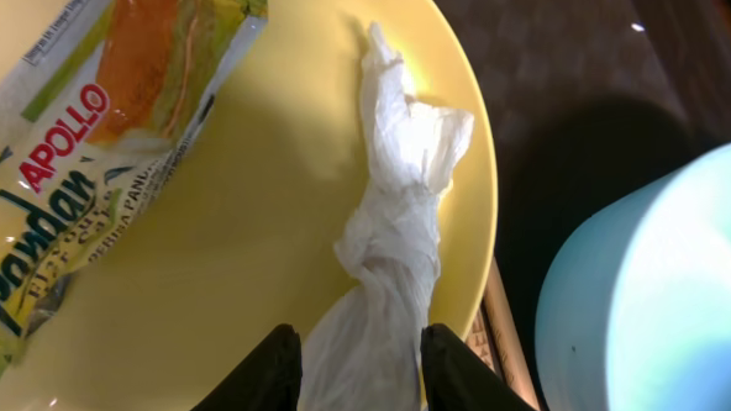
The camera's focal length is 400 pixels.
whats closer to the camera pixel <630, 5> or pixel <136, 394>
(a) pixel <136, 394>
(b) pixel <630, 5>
(a) pixel <136, 394>
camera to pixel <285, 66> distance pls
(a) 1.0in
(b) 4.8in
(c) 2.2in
(b) 4.8in
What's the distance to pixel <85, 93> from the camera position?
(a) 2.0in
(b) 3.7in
(b) 3.7in
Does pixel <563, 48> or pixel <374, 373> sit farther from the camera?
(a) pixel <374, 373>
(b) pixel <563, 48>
(b) pixel <563, 48>
